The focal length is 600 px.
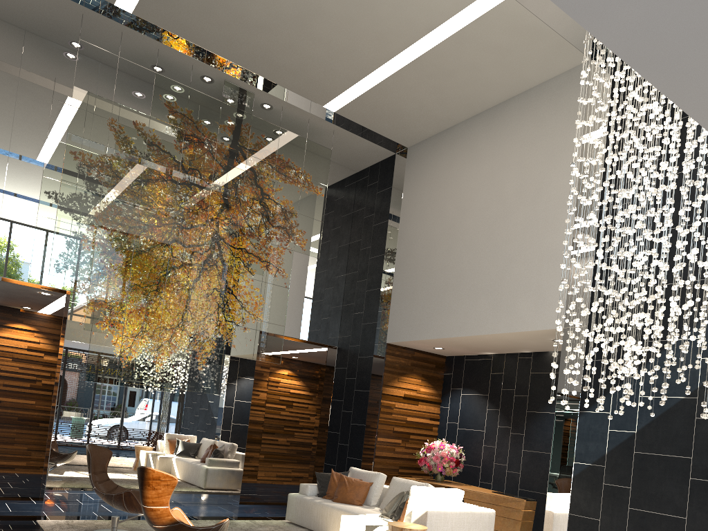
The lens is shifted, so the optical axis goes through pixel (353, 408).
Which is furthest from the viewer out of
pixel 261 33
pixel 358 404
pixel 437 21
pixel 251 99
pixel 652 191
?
pixel 358 404

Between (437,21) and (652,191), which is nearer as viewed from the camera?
(652,191)

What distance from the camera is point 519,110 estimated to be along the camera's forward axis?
7668 mm

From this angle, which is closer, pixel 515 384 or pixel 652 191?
pixel 652 191

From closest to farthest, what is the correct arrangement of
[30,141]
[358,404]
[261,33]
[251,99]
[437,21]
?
[437,21] → [261,33] → [30,141] → [251,99] → [358,404]

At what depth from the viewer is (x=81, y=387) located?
8.07 m

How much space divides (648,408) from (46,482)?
722cm

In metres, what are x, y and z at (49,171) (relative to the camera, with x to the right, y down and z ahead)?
(-3.96, -3.09, 7.74)

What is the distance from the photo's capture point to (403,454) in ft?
31.7

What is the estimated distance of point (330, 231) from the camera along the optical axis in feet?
33.8

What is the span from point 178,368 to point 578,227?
523cm

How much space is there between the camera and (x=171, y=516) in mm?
4659

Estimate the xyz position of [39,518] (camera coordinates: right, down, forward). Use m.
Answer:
(-3.55, 1.24, 6.74)

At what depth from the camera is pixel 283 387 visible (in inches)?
520

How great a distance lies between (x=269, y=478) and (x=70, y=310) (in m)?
6.15

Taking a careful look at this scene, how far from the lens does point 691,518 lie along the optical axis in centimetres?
544

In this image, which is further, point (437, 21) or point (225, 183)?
point (225, 183)

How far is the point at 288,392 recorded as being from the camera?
13.3 m

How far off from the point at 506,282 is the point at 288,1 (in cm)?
401

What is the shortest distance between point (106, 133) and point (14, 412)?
5274 millimetres

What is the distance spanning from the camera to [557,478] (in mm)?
6617

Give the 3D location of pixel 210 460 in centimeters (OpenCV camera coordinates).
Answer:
(-221, 79, 918)

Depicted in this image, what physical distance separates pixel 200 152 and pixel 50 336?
4634 mm
